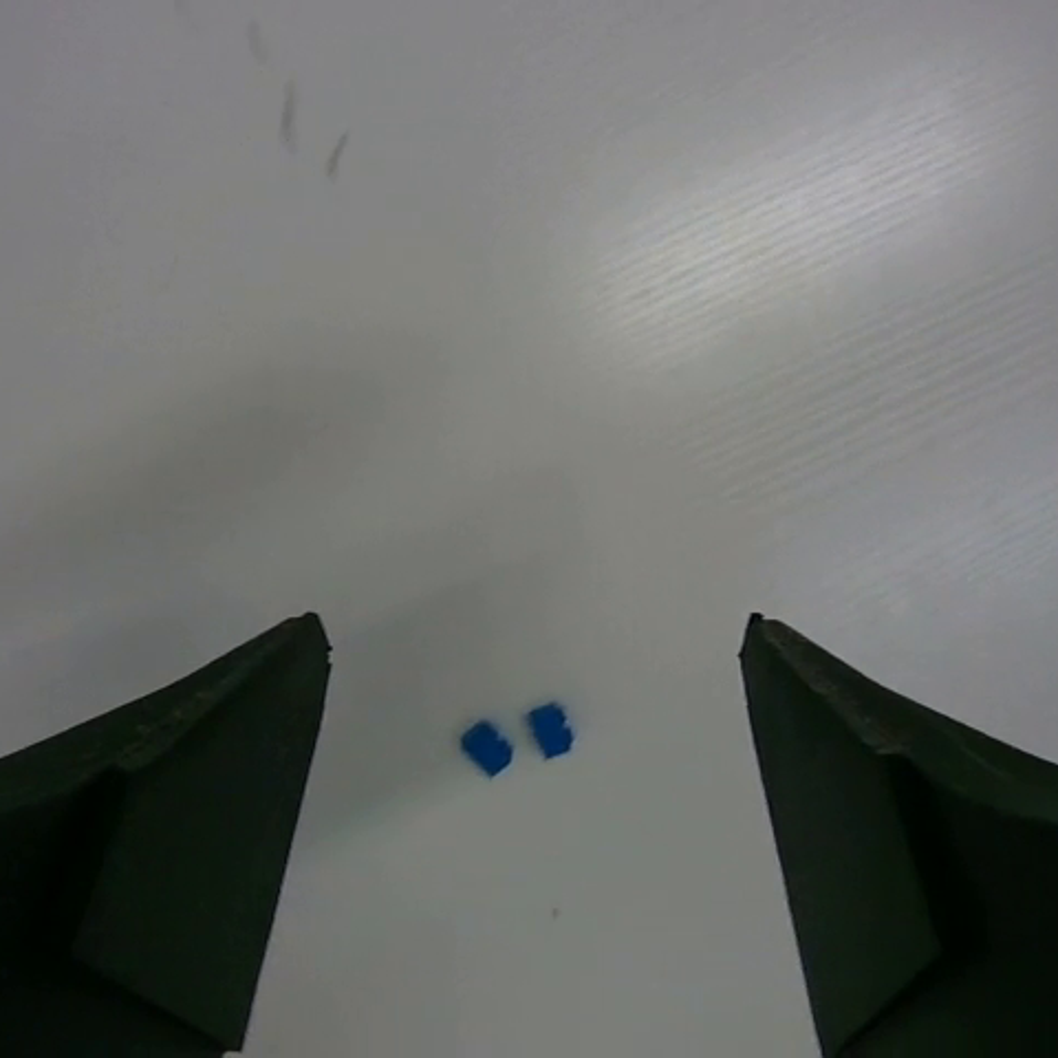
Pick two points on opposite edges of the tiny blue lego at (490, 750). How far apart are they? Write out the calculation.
Real size ≈ 1.8 cm
Edge pixels: (468, 728), (505, 765)
Size in the image = √((505 - 468)² + (765 - 728)²) = 52 px
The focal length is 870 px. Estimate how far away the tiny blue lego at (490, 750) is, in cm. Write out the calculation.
Distance from the camera = focal length · real size / size in the image = 870 · 1.8 / 52 = 30.1 cm
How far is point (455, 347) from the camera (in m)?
0.264
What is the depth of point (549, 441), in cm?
27.2
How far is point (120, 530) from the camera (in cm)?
26.8
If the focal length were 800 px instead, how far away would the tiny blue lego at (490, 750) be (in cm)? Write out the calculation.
Distance from the camera = focal length · real size / size in the image = 800 · 1.8 / 52 = 27.7 cm
